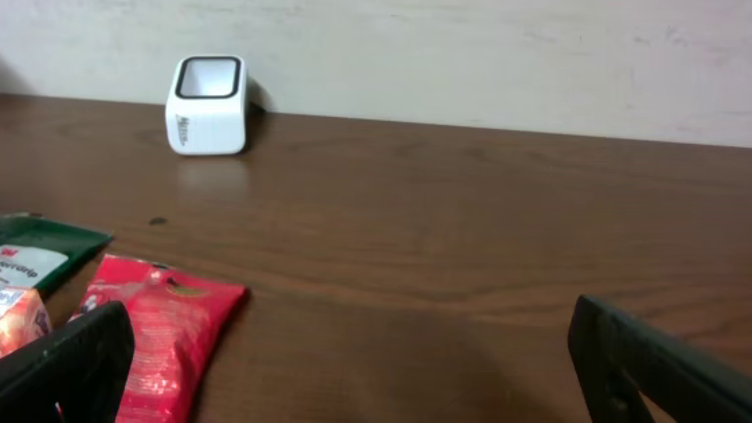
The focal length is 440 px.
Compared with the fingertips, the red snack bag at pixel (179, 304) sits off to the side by ten centimetres left.
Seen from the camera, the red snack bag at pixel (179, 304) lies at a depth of twenty-seven centimetres.
